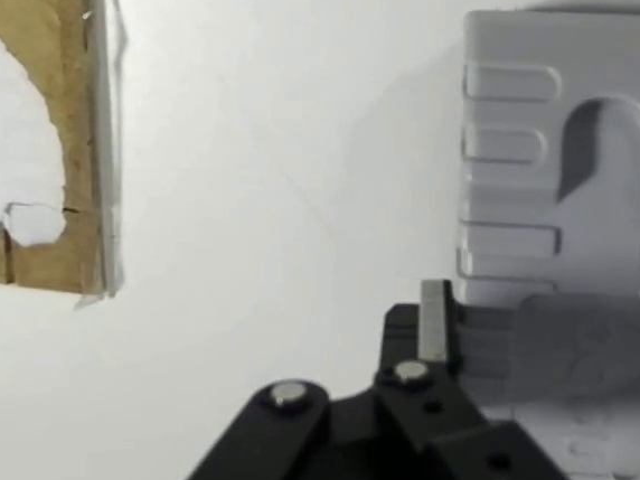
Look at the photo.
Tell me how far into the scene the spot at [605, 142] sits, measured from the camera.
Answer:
13.8 cm
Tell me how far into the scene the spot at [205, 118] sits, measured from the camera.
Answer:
20.8 cm
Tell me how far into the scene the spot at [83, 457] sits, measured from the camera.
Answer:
26.2 cm
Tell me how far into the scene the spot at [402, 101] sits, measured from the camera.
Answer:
19.2 cm
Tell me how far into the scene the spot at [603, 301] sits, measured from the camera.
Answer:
14.2 cm
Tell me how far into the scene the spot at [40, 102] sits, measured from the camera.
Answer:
21.5 cm
